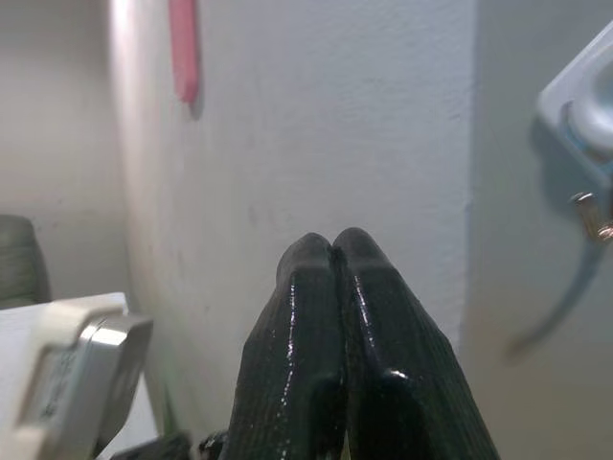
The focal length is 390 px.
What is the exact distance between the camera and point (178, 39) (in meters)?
0.475

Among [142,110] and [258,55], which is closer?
[258,55]

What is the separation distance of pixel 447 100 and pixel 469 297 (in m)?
0.084

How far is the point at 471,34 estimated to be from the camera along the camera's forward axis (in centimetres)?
15.1

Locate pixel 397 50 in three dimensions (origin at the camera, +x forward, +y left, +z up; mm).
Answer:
(188, -45, 85)

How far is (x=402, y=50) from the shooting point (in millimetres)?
185

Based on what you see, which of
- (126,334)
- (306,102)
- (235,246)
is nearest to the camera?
(126,334)

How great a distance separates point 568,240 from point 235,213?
352 millimetres

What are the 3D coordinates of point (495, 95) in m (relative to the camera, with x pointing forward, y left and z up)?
(0.144, -0.071, 0.049)

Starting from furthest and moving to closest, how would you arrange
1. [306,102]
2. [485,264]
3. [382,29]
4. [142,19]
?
[142,19], [306,102], [382,29], [485,264]

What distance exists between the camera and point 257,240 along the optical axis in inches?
14.86

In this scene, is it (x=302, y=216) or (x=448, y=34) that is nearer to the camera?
(x=448, y=34)

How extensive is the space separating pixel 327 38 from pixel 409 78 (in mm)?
81

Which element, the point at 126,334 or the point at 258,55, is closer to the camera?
the point at 126,334

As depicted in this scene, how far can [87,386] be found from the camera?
0.381 feet

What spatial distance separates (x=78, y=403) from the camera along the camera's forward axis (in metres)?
0.116

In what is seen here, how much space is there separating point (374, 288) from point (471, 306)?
110mm

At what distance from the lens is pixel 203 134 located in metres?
0.502

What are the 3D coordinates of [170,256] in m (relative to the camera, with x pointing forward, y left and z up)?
(0.821, 0.287, -0.064)

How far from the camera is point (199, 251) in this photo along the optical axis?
1.965 feet

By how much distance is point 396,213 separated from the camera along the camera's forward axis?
0.198m

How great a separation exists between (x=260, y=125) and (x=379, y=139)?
0.173 m

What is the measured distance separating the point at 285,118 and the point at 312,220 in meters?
0.088
